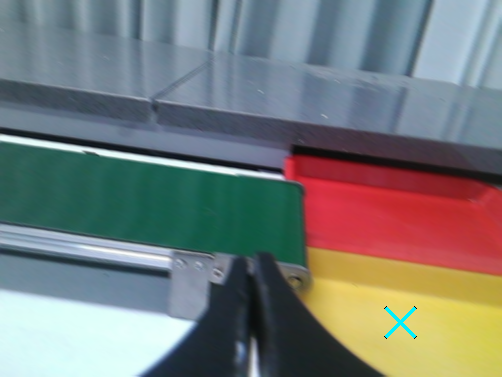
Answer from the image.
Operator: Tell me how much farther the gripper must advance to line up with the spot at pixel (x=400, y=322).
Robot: 191 millimetres
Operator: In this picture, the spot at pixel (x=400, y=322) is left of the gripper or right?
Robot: right
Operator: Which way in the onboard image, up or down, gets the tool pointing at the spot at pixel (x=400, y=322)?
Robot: down
